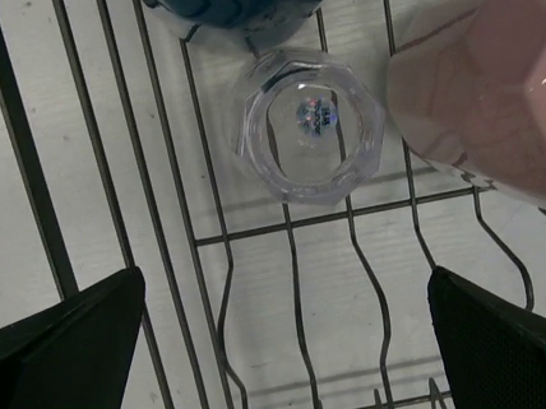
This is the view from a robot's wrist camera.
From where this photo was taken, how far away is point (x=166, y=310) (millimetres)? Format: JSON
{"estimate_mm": 272}
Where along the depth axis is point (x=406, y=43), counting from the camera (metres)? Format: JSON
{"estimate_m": 0.214}
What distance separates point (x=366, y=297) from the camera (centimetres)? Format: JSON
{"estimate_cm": 27.4}
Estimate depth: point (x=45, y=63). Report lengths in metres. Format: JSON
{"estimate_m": 0.241}
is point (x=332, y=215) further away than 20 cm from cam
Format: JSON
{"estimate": true}
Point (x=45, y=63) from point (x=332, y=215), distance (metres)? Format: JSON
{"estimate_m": 0.159}
